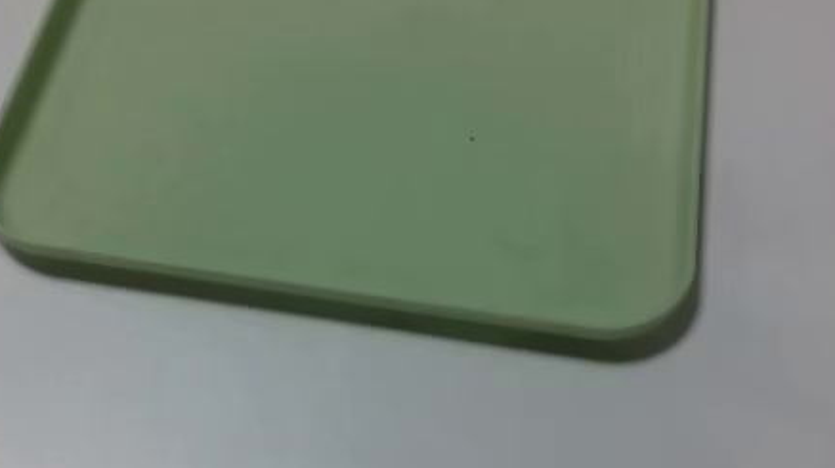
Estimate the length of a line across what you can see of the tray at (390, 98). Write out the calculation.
True size ≈ 24.1 cm
Edge pixels: (17, 82), (704, 115)
Apparent size = √((704 − 17)² + (115 − 82)²) = 688 px
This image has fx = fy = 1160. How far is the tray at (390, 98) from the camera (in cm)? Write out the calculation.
Distance from the camera = focal length × true size / apparent size = 1160 × 24.1 / 688 = 40.6 cm
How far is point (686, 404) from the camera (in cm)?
35.5
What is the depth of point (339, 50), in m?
0.425
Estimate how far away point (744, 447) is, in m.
0.347
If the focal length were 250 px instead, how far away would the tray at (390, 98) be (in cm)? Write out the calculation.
Distance from the camera = focal length × true size / apparent size = 250 × 24.1 / 688 = 8.8 cm
